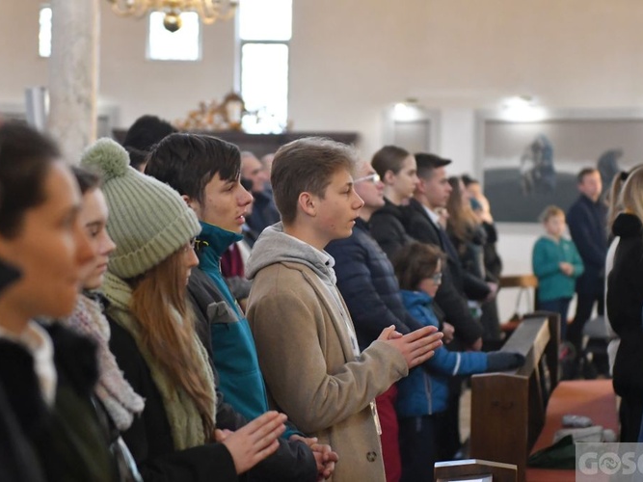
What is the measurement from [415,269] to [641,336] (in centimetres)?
110

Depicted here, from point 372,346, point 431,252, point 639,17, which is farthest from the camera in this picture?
point 639,17

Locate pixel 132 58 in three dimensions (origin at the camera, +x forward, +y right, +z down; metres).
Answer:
(16.69, -2.86, -2.77)

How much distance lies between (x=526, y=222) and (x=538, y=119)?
4.95 feet

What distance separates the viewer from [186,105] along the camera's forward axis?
16558 millimetres

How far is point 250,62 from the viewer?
16984 mm

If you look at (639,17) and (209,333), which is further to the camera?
(639,17)

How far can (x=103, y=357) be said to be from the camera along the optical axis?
2.16 metres

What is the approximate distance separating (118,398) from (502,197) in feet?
47.1

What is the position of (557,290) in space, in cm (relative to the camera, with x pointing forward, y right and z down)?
(1191, 256, 54)

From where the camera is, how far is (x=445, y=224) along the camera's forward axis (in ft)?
27.3

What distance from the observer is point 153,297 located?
97.5 inches

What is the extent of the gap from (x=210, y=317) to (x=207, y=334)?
5 centimetres

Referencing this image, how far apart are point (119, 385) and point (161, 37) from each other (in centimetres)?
1520

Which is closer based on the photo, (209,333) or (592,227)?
(209,333)

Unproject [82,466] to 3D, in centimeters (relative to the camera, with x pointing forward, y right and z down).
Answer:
(150, -32, 31)

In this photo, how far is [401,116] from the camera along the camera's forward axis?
16.4 meters

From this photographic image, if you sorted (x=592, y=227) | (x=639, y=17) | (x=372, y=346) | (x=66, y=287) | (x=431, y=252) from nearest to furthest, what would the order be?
(x=66, y=287), (x=372, y=346), (x=431, y=252), (x=592, y=227), (x=639, y=17)

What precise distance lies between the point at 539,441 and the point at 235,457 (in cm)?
363

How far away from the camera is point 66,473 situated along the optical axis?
1.48m

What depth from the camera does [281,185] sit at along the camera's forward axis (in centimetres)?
337

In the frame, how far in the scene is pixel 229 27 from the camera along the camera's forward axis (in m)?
16.7

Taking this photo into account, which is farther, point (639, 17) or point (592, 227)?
point (639, 17)
